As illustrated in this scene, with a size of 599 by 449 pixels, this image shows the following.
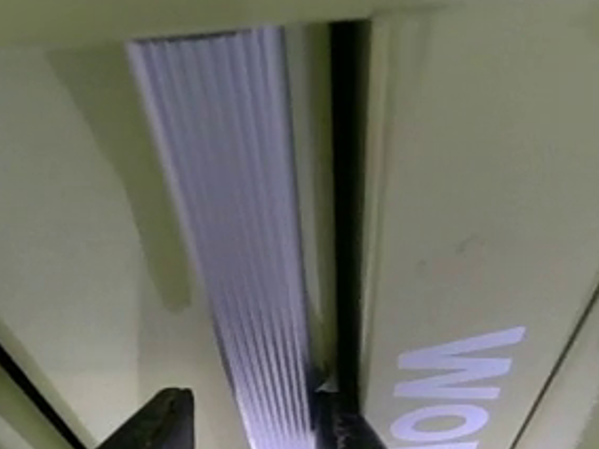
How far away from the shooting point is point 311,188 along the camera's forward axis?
9.5 cm

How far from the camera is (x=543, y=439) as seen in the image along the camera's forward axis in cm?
15.3

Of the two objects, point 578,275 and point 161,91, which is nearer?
point 161,91

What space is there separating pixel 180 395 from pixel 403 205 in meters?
0.066

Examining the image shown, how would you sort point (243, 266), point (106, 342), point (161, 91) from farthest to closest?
point (106, 342) > point (243, 266) > point (161, 91)

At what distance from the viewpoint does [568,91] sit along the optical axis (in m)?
0.075

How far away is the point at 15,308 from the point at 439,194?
0.072 m

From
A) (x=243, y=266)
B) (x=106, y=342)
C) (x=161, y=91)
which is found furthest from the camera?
(x=106, y=342)

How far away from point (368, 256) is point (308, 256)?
1.1 centimetres

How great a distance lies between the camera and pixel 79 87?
0.088 meters

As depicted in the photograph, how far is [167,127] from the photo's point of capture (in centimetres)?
7.8

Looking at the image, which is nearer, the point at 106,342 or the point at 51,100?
the point at 51,100

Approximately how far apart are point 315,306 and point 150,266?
0.024 m

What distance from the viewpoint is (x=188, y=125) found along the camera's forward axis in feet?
0.257

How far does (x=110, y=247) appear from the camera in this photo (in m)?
0.113

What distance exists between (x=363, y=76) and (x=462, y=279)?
0.035 m

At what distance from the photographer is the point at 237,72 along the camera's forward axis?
0.241ft

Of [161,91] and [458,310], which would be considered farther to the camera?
[458,310]

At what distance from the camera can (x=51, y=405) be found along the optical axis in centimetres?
16.8

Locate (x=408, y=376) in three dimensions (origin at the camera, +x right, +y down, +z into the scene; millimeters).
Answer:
(16, 23, 124)

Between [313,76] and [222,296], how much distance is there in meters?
0.035

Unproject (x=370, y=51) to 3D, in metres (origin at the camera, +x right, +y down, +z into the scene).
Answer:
(0.006, -0.014, 0.071)

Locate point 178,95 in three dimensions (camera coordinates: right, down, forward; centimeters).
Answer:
(-1.1, -1.1, 7.5)
